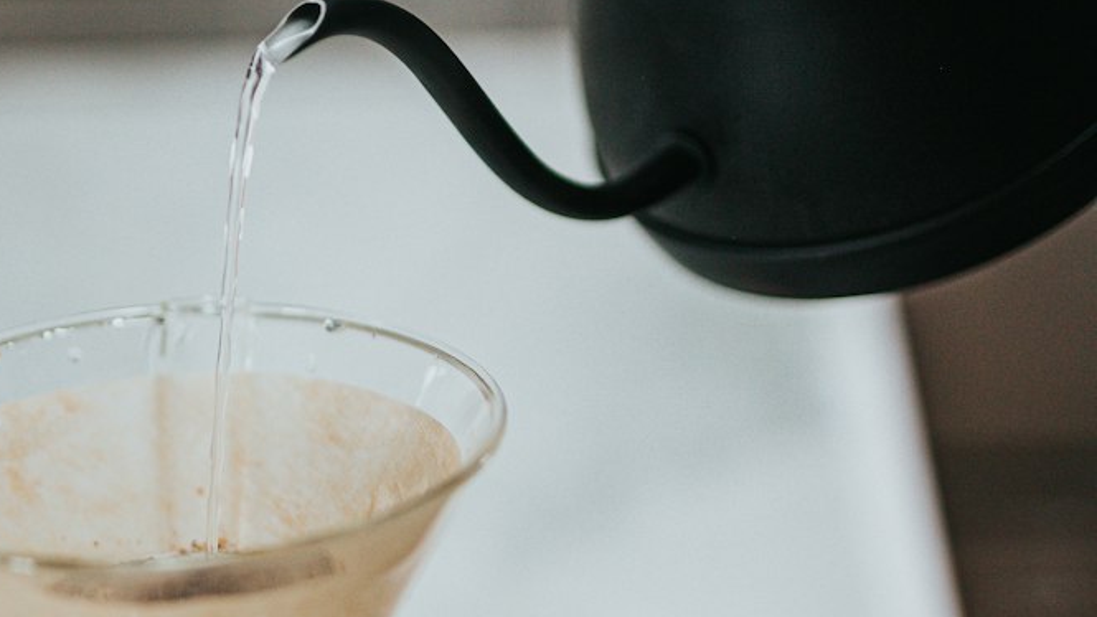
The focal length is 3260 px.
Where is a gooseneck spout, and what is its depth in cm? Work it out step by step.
Position in the image: (482, 109)
Edge pixels: (294, 10), (665, 198)
Size in the image = √((665 − 294)² + (198 − 10)²) = 416 px
Physical size ≈ 7.6 cm
Distance from the camera = focal length × physical size ÷ size in the image = 3260 × 7.6 ÷ 416 = 59.6 cm
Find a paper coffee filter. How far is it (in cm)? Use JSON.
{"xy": [150, 515], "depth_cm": 60.3}
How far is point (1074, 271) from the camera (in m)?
1.300
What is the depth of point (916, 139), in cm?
61.3
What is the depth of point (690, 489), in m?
0.988
